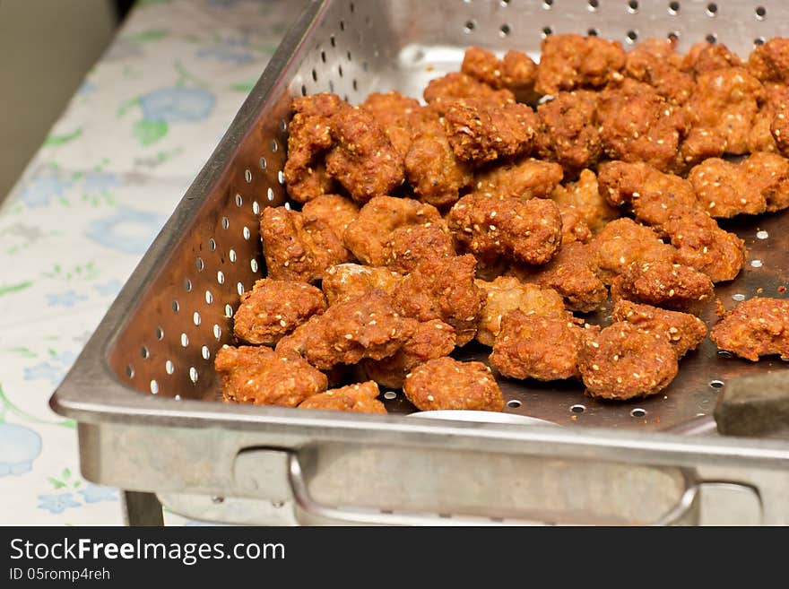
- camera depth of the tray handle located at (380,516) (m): 0.515
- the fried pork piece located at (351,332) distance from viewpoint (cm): 58.1
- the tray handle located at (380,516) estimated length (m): 0.126
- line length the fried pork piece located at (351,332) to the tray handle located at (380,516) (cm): 8.8
